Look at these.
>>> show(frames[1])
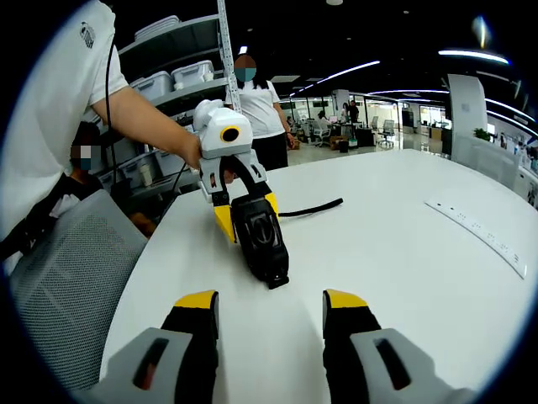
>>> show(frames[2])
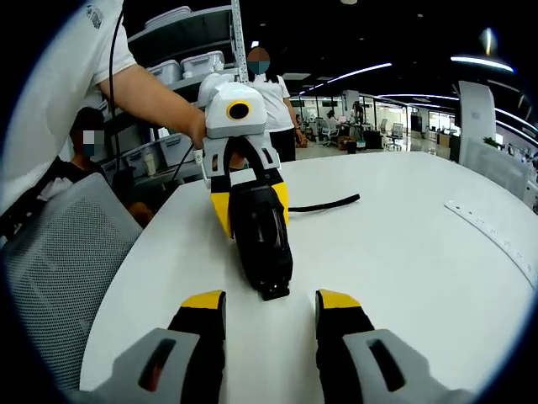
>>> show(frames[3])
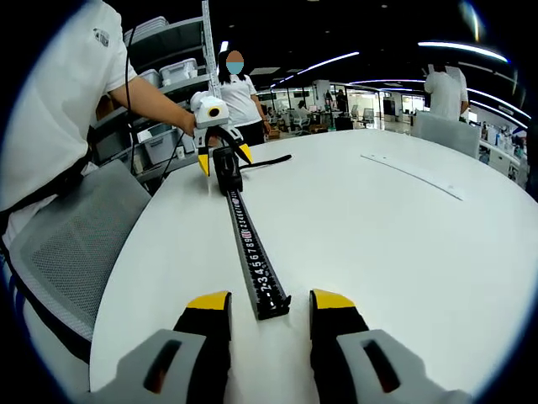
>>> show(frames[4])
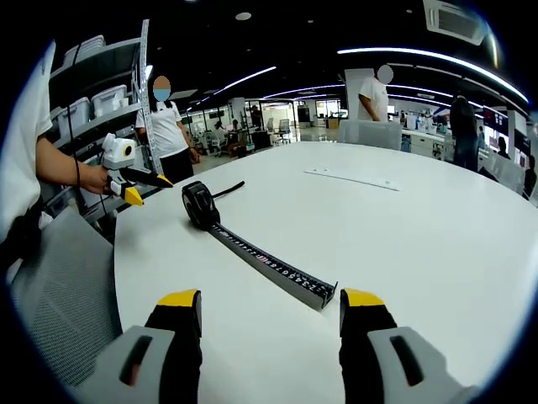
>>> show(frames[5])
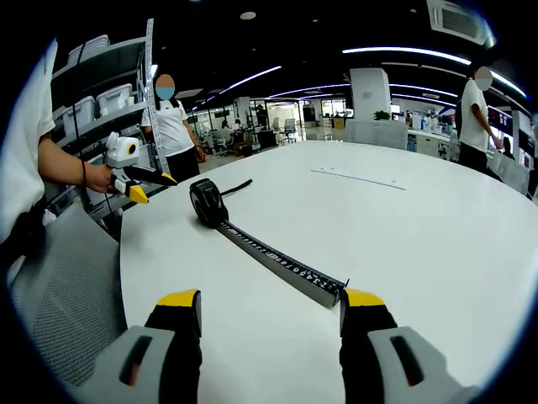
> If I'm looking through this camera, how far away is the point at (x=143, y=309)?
16.0 centimeters
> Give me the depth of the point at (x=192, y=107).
483.6 centimeters
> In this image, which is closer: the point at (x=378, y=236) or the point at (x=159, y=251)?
the point at (x=378, y=236)
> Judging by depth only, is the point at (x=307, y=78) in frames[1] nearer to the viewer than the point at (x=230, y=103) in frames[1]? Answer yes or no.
no
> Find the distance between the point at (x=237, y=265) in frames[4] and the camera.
23.3 centimeters
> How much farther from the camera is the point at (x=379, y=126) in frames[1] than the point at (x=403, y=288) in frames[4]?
424.7 centimeters
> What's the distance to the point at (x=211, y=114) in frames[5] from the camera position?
513.2 centimeters
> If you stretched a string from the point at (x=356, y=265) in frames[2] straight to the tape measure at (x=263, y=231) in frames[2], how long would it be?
10.2 centimeters
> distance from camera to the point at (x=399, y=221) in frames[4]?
26.3 centimeters
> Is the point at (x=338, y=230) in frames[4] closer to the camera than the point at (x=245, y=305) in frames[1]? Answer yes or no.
no
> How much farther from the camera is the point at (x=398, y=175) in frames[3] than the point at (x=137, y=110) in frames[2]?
7.9 centimeters
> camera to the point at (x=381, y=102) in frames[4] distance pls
148.4 centimeters
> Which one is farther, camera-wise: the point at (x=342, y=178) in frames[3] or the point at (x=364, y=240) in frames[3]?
the point at (x=342, y=178) in frames[3]
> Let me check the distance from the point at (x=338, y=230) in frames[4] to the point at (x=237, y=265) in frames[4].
16.3 centimeters
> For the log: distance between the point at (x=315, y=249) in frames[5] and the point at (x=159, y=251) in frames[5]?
27.0 centimeters
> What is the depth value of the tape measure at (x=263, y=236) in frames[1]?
17.6 centimeters
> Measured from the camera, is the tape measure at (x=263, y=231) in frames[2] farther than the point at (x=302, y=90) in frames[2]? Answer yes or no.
no
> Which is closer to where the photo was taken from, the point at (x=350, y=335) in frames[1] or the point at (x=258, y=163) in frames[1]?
the point at (x=350, y=335) in frames[1]
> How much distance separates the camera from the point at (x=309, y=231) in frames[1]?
26.3 centimeters
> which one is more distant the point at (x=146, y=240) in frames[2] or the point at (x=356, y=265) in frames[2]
the point at (x=146, y=240) in frames[2]
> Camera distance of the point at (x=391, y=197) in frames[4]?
33.8 centimeters
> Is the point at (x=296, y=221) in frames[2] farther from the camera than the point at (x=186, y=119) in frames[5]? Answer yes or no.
no
